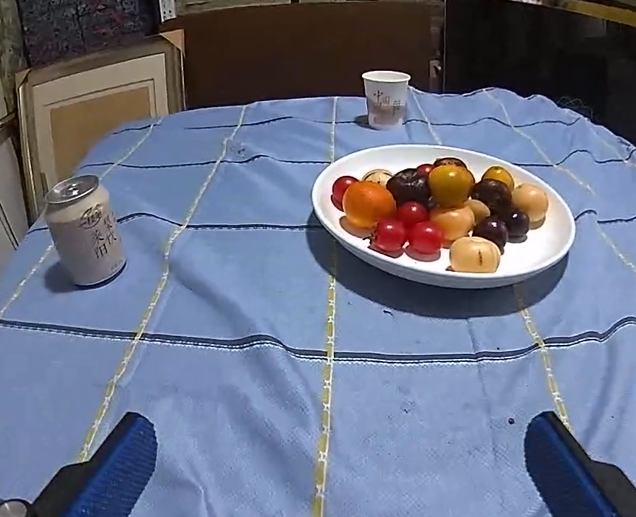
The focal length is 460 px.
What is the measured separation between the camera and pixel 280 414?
273 mm

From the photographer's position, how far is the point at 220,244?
437 mm

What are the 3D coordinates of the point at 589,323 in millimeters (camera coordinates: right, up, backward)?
(220, -50, -319)

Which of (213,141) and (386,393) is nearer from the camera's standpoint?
(386,393)

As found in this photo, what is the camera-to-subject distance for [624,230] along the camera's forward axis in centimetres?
43.4

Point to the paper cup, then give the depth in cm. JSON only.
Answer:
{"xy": [385, 99], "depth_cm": 65.5}

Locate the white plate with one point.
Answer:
(549, 256)

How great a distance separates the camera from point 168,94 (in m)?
1.387

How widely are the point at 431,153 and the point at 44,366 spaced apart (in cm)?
46.7

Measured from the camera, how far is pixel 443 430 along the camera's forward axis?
0.846 feet

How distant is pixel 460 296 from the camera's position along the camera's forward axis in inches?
14.20

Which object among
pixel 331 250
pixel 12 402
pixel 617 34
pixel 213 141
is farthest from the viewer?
pixel 617 34

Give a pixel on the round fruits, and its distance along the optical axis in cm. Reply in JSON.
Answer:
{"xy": [439, 208], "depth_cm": 41.3}

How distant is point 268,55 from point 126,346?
4.295 ft

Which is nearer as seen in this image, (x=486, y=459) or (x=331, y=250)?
(x=486, y=459)

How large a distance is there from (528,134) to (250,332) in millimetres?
580

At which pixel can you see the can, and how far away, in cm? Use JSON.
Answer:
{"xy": [84, 230], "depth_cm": 36.4}

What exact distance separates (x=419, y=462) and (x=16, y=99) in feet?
5.828

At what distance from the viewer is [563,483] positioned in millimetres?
78

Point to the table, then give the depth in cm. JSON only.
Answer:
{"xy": [272, 396], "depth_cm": 28.5}

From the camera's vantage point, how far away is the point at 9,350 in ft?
1.054

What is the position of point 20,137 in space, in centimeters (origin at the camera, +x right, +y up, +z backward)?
(-109.2, 46.4, -136.8)
